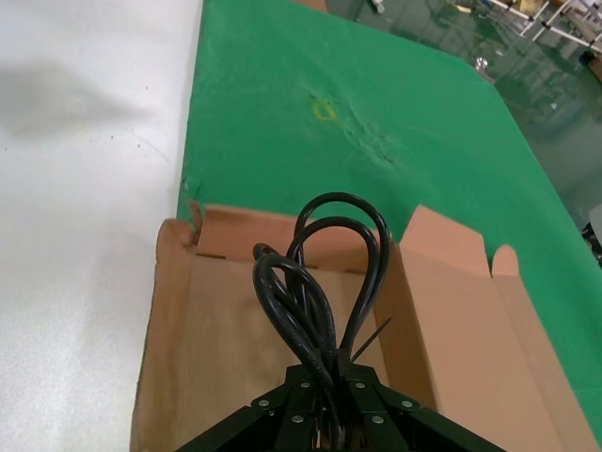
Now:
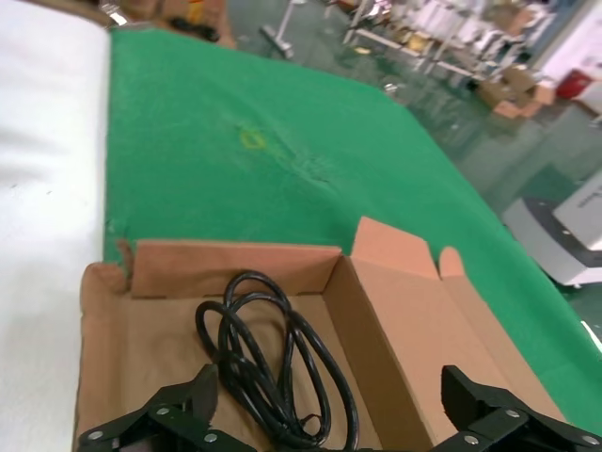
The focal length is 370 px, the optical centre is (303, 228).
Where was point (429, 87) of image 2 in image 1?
[533, 56]
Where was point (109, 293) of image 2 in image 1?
[179, 245]
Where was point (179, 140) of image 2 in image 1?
[254, 106]
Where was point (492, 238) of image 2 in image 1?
[560, 242]
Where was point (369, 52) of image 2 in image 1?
[470, 11]
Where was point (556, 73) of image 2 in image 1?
out of view
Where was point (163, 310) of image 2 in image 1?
[221, 266]
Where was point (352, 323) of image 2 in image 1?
[390, 307]
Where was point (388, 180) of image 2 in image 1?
[457, 166]
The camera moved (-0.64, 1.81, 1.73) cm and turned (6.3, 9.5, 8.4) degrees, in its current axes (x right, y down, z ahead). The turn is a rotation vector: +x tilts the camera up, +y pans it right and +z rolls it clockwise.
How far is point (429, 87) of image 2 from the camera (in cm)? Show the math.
Match in image 1: (533, 56)
Lens distortion: small
Corrected for the turn = (533, 56) rotated by (-6.3, -9.5, -8.4) degrees = (427, 91)
Shift in y = 91 - 87 = 4 px, too small to triangulate
Depth by eye ≈ 398.2 cm
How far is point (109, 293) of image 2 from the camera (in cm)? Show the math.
Match in image 1: (179, 245)
Lens distortion: small
Corrected for the turn = (179, 245) rotated by (-6.3, -9.5, -8.4) degrees = (111, 313)
Shift in y = 313 - 293 = 20 px
Pixels from centre = 313 - 228 = 85 px
Depth = (focal length · move down - pixels from centre · move ahead) / shift = (370 · 1.81 - 85 · 1.73) / 20 = (669.7 - 147.05) / 20 = 522.65 / 20 = 26.1 cm
